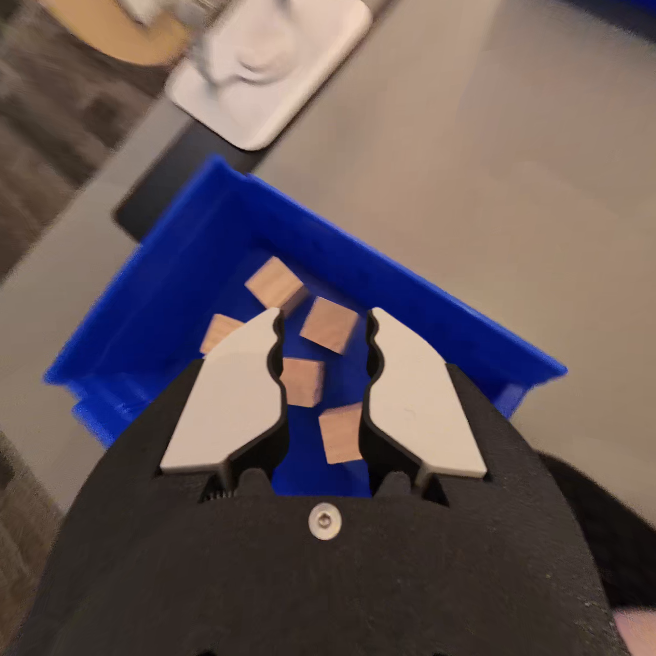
Operator: whats closer to the camera pixel (105, 307) or pixel (548, 81)
Use a full sentence.
Robot: When pixel (105, 307) and pixel (548, 81) are compared by distance to the camera, the closer is pixel (105, 307).
Operator: Range to pixel (185, 33)? Use a full sentence.
Robot: Seen from the camera, pixel (185, 33) lies at a depth of 20.3cm.
Operator: Let me know the depth of pixel (507, 144). Use a full sentence.
Robot: Pixel (507, 144) lies at roughly 27.9cm from the camera.
Operator: From this vantage point, how far off is pixel (445, 572)? Use a full sentence.
Robot: The picture puts pixel (445, 572) at a depth of 4.4cm.
Operator: I'm checking: pixel (546, 236) further than 14cm from the camera?
Robot: yes
Operator: What's the z-distance of pixel (49, 485) from the camera? Use a full sentence.
Robot: Relative to the camera, pixel (49, 485) sits at a depth of 30.4cm.
Operator: If you measured straight from pixel (548, 81) to pixel (49, 485) with a ruler, what would you get? Use a full sentence.
Robot: The actual distance between pixel (548, 81) and pixel (49, 485) is close to 68.3cm.
